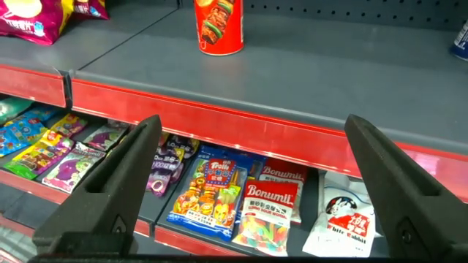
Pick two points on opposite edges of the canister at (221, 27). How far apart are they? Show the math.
Physical span ≈ 5.9 cm
Endpoints: (197, 27), (242, 27)
Span in pixels = 242 − 197 = 45 px
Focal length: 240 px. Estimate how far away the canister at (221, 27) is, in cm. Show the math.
Depth = focal length × physical span ÷ span in pixels = 240 × 5.9 ÷ 45 = 31.5 cm
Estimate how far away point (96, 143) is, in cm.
76.6
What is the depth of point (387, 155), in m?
0.092
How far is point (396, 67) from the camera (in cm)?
30.4
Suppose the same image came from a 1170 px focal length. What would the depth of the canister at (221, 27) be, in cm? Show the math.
Depth = focal length × physical span ÷ span in pixels = 1170 × 5.9 ÷ 45 = 153.4 cm
